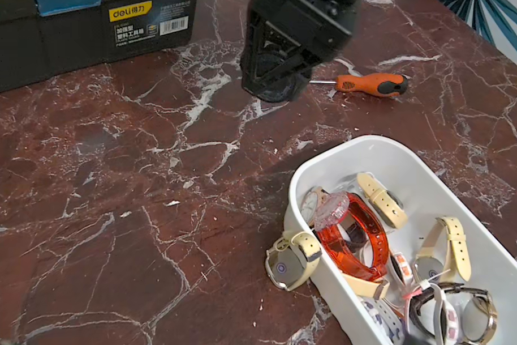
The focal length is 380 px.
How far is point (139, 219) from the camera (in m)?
0.388
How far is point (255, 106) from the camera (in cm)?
50.3
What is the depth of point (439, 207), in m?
0.393
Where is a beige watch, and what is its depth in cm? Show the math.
Location: (288, 260)
Edge pixels: (276, 241), (310, 275)
Span in pixels = √((310 − 276)² + (275 − 241)²) = 48 px
Actual span ≈ 4.2 cm
Distance from the camera = focal length × actual span ÷ span in pixels = 380 × 4.2 ÷ 48 = 33.2 cm
